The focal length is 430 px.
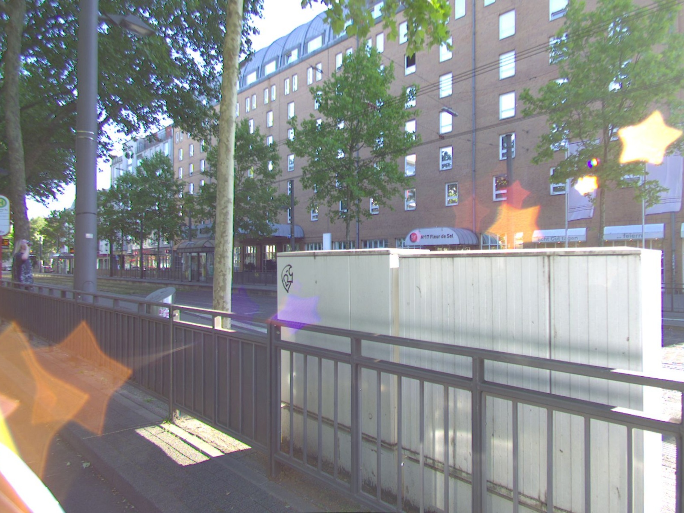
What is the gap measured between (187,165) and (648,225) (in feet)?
188

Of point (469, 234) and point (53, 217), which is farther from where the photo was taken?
point (53, 217)

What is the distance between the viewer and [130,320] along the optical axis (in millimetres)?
10450

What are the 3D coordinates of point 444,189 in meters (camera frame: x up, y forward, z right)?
(5.01, 32.57, 7.87)

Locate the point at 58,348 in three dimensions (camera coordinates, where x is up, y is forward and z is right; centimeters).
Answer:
(-127, 618, -403)

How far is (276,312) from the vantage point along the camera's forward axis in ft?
47.9

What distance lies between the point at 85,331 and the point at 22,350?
259 centimetres

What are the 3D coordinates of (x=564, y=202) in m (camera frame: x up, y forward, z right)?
(3.26, 26.38, 13.96)

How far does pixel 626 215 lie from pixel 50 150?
1186 inches

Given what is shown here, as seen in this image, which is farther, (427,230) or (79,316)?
(427,230)

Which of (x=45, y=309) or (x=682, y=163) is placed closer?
(x=45, y=309)

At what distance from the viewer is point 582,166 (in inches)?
548

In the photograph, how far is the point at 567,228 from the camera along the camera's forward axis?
2626 cm

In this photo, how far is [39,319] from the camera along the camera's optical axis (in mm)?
7134

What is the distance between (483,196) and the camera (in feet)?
99.2

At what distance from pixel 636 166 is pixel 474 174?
17862mm

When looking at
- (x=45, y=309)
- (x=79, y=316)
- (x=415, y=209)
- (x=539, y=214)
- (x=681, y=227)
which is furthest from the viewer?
(x=415, y=209)

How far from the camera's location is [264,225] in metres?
29.2

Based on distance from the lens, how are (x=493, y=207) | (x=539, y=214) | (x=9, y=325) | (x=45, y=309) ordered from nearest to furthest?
(x=45, y=309) → (x=9, y=325) → (x=539, y=214) → (x=493, y=207)

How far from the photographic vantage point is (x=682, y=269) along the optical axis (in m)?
22.2

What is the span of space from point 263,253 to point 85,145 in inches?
1739

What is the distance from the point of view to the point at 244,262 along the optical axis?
172ft

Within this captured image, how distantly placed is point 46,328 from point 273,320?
616 centimetres
